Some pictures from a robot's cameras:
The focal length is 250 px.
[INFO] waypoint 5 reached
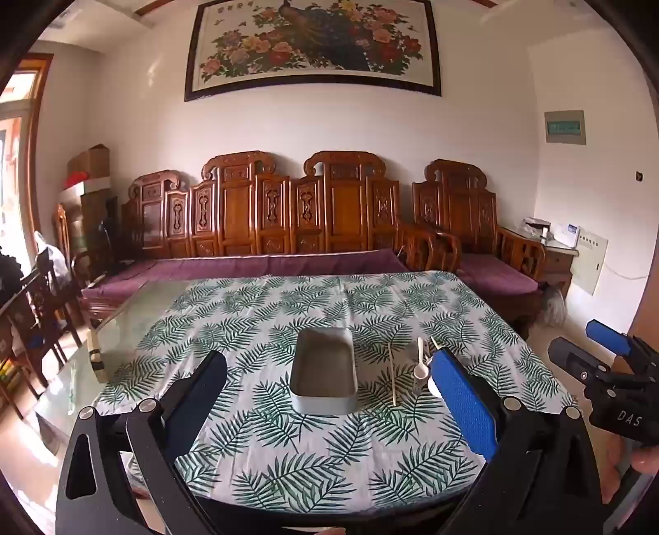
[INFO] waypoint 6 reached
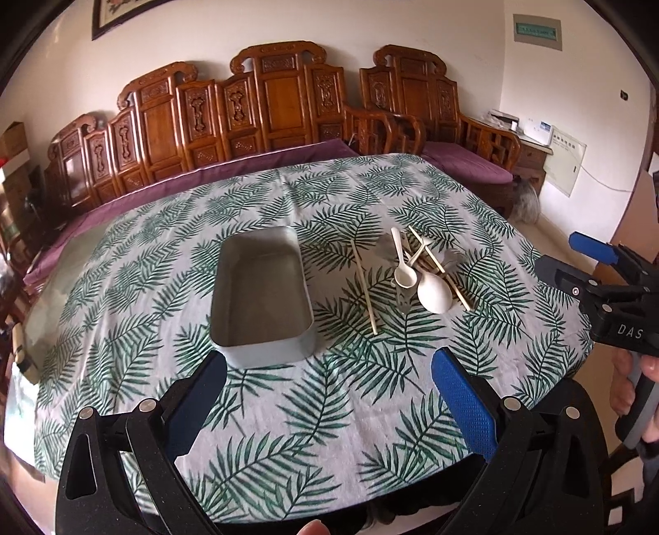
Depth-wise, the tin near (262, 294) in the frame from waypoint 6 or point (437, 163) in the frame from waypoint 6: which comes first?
tin near (262, 294) in the frame from waypoint 6
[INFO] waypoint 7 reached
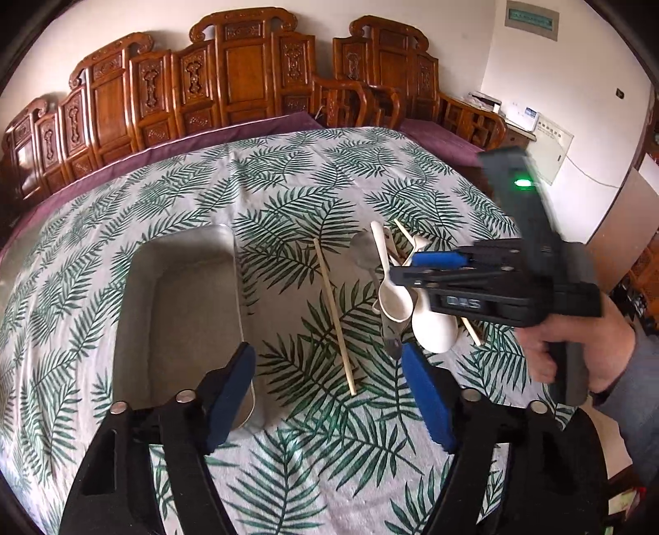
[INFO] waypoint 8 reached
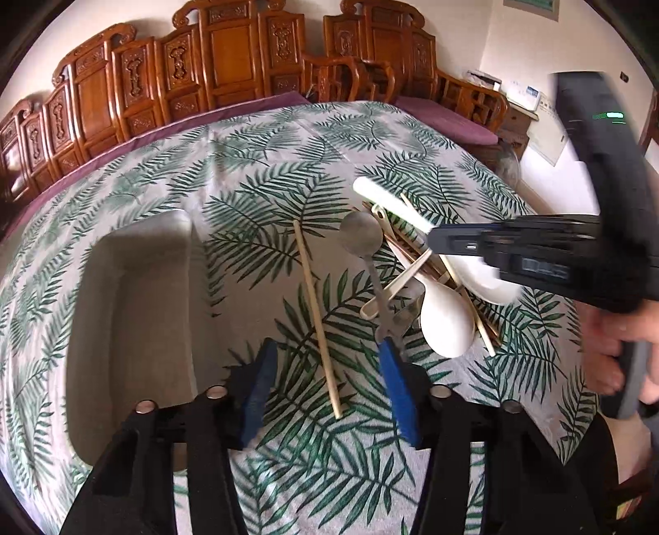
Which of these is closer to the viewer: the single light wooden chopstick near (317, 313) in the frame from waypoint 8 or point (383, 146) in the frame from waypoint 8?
single light wooden chopstick near (317, 313) in the frame from waypoint 8
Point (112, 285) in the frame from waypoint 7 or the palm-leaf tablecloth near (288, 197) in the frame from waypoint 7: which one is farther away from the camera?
palm-leaf tablecloth near (288, 197) in the frame from waypoint 7
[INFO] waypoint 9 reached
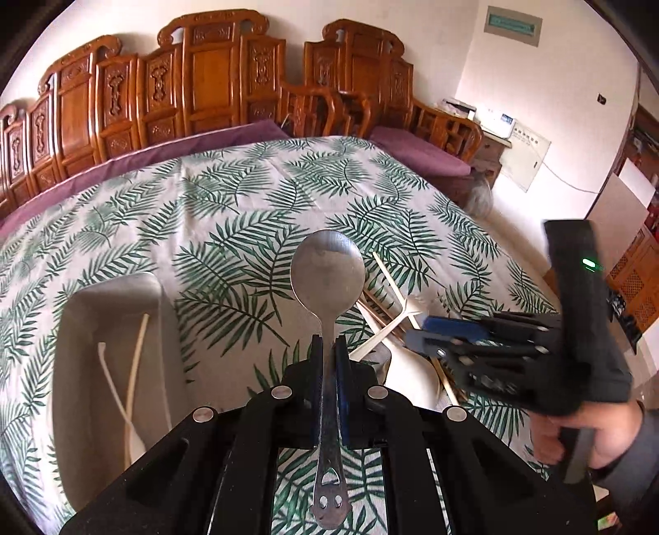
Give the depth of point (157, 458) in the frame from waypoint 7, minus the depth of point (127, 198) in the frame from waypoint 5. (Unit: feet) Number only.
-4.4
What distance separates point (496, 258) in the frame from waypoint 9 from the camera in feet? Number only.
1.2
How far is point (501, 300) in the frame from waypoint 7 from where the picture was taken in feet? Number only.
0.4
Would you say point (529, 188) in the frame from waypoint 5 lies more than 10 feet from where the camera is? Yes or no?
No.
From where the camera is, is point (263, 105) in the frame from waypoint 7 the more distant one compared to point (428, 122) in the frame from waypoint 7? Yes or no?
No.
